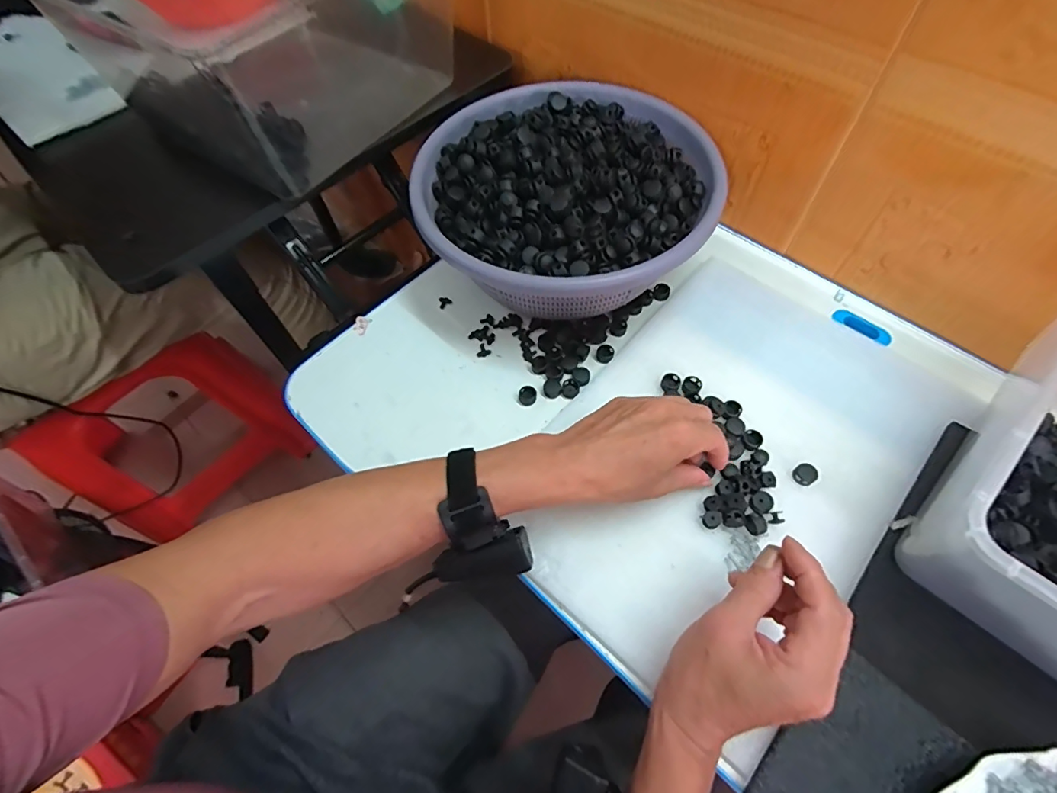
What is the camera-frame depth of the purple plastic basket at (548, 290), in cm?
51.5
